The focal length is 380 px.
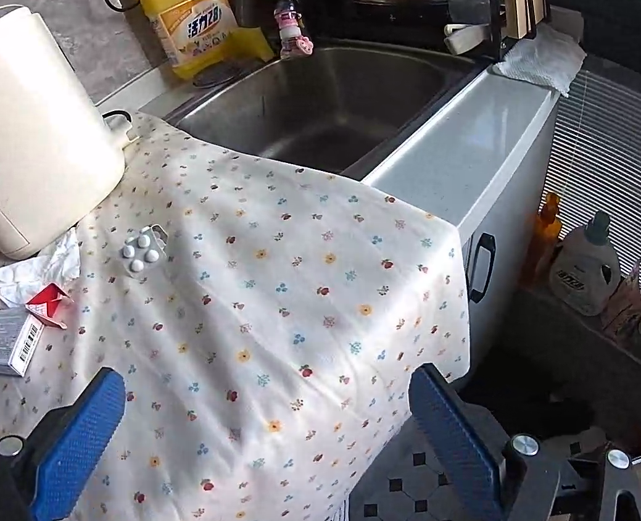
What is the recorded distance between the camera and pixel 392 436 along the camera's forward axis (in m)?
0.33

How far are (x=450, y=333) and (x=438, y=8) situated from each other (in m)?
0.43

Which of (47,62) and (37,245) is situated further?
(37,245)

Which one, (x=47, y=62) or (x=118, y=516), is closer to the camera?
(x=118, y=516)

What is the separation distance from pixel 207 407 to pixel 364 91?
0.51 meters

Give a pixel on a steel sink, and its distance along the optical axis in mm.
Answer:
(326,103), 598 mm

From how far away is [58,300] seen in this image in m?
0.30

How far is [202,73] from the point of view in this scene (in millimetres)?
561

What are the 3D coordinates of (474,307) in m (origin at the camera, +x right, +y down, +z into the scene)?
(0.225, 0.067, 0.518)

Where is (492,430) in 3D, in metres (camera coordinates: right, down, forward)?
(0.042, 0.040, 0.078)

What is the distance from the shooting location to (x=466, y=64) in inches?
16.42

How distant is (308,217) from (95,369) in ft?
0.66

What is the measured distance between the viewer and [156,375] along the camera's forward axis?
229 millimetres

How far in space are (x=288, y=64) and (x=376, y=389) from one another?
51.4 cm

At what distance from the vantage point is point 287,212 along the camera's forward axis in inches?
11.52

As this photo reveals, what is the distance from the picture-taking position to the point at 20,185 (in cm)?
29.8

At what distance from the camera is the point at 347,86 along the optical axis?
0.56 m

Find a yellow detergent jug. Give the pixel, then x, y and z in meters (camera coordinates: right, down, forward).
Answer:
[190, 17], at (-0.196, -0.400, 0.501)

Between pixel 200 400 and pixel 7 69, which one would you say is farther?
pixel 7 69
